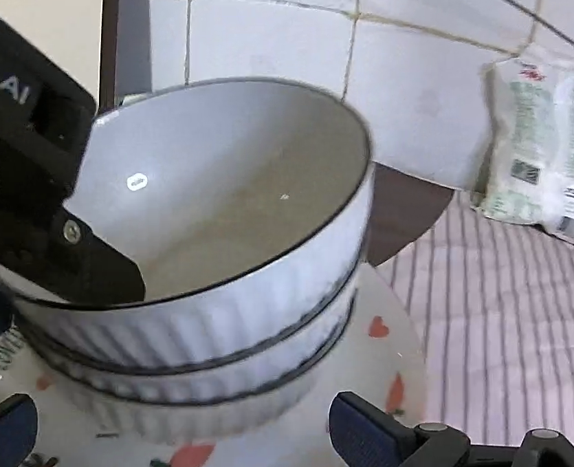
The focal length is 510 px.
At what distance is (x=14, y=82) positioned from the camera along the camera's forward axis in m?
0.07

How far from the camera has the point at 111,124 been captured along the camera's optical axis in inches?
7.26

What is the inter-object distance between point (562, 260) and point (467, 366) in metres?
0.19

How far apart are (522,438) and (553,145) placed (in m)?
0.25

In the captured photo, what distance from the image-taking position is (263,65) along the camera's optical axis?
0.46 meters

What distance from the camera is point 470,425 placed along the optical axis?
8.86 inches

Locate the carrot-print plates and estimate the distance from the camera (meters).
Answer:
[390,358], 0.213 meters

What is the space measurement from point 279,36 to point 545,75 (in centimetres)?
23.6

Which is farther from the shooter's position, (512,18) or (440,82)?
(440,82)

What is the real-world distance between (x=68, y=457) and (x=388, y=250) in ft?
0.81

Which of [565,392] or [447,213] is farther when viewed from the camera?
[447,213]

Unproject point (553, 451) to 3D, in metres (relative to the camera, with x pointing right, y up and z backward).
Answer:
(0.053, -0.038, -0.081)

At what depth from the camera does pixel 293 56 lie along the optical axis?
1.459 feet

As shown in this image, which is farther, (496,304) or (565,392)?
(496,304)

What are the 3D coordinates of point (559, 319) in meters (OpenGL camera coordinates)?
(0.192, -0.052, -0.314)

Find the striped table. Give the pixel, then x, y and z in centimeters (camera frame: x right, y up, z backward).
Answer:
[554,330], at (18.2, -5.8, -30.3)

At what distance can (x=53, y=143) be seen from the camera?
0.261ft

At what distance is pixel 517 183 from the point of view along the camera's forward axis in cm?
39.1

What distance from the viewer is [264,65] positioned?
45.6 cm
